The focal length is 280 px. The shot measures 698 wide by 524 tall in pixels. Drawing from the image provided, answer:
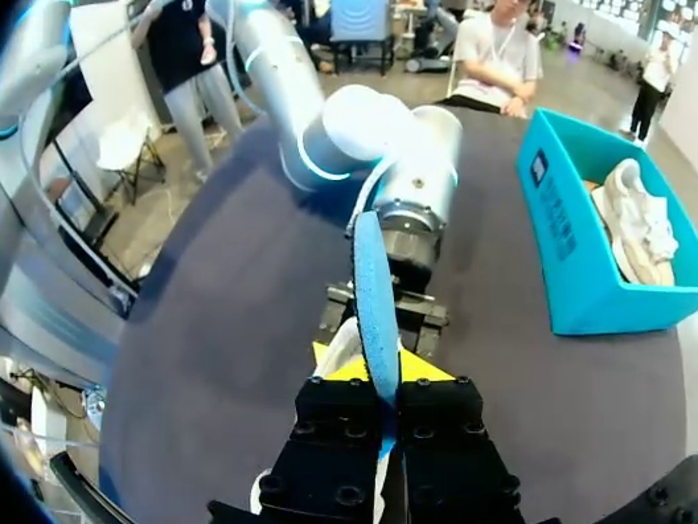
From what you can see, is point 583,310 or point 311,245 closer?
point 583,310

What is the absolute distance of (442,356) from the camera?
0.297m

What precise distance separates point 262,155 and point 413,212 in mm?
404

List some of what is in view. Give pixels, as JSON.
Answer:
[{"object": "shoe", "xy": [344, 349]}]

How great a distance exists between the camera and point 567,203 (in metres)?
0.273

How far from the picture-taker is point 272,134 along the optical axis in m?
0.597

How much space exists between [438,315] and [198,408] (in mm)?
318

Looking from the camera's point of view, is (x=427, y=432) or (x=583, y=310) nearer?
(x=427, y=432)

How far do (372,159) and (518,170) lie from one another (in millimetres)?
329

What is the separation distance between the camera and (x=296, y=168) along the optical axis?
37.5cm

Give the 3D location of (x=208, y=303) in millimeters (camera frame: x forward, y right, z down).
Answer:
(367, -207, 61)

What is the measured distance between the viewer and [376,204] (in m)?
0.322

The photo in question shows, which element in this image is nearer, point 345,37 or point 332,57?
point 345,37

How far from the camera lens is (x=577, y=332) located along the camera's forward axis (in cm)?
26.7

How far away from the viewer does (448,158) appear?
31.9cm

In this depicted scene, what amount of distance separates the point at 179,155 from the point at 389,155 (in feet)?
8.517

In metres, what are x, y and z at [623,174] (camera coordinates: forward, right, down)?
(0.301, 0.494, -0.158)

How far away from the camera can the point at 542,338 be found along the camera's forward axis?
0.286m
